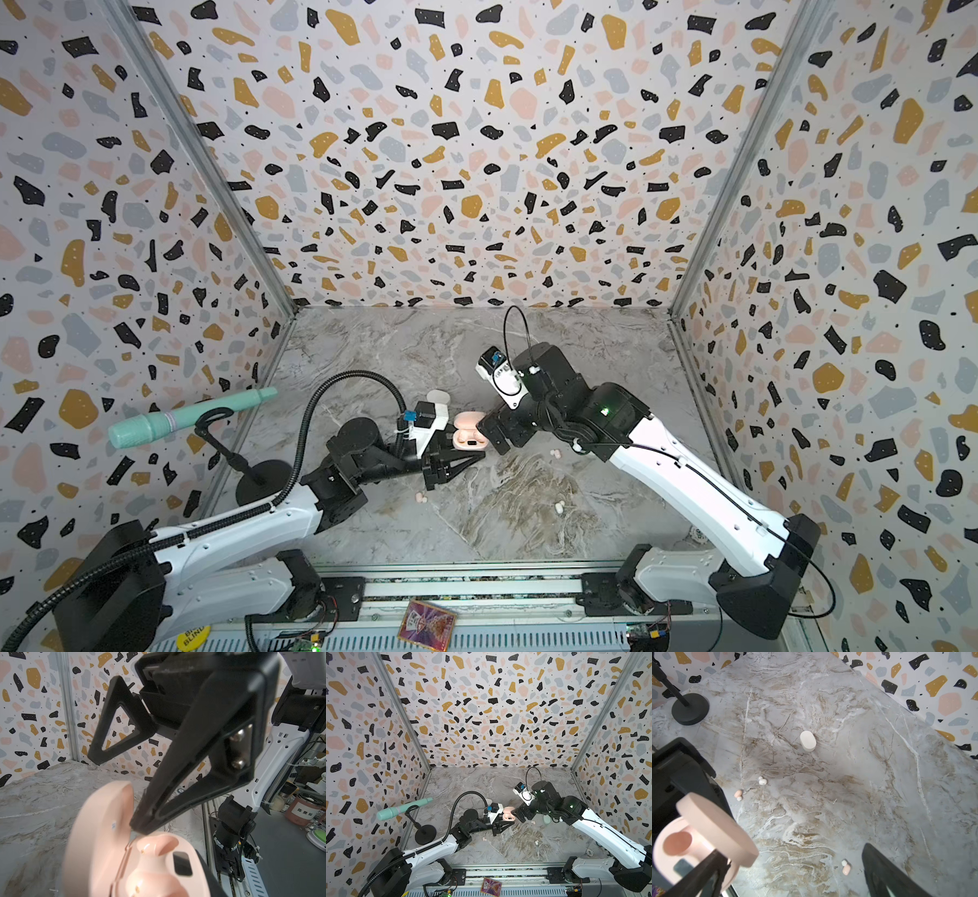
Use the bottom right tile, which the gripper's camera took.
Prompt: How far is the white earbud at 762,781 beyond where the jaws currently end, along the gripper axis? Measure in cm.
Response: 26.6

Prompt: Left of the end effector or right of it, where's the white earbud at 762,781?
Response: left

